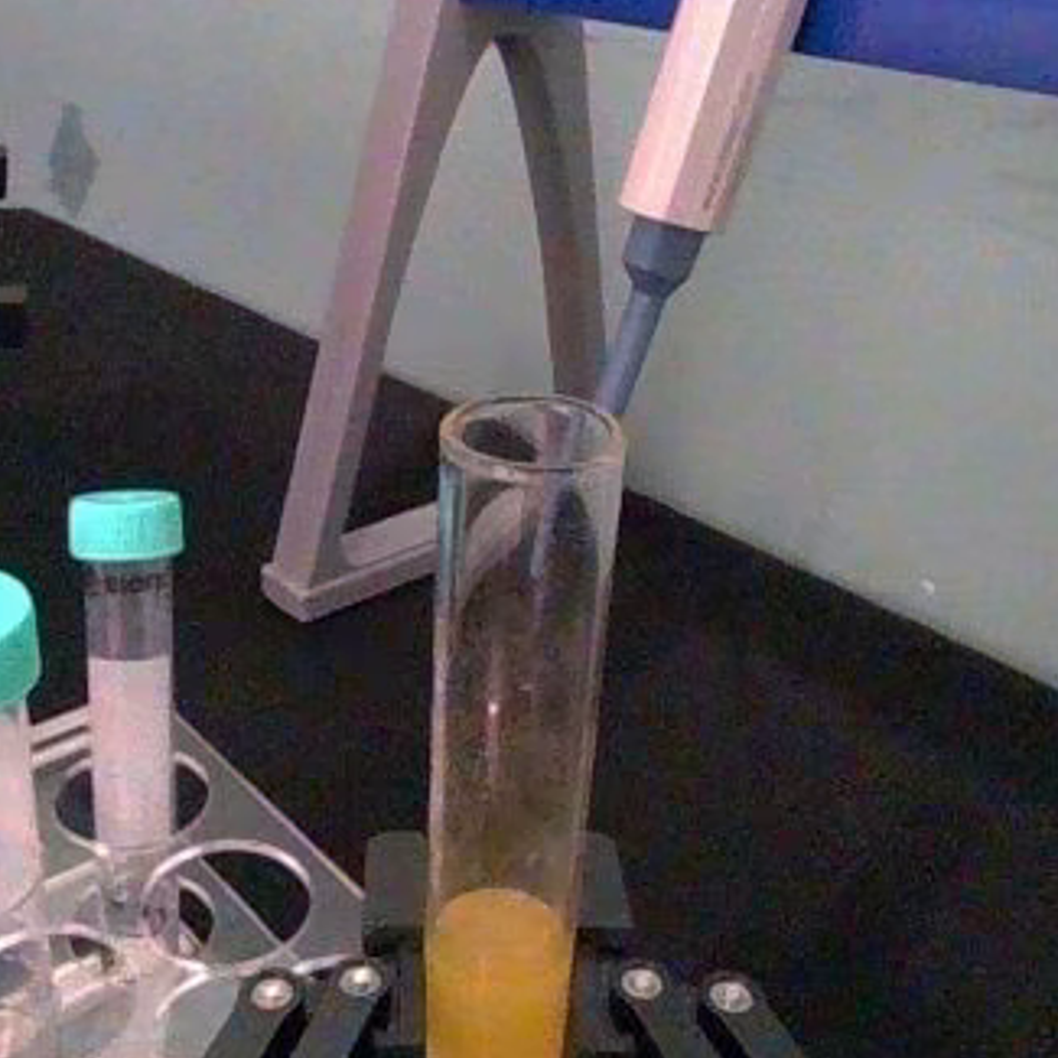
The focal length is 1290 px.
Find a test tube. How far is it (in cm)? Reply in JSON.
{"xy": [499, 561], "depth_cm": 11.3}
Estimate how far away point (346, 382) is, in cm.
42.2
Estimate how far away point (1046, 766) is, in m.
0.388
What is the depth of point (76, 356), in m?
0.658
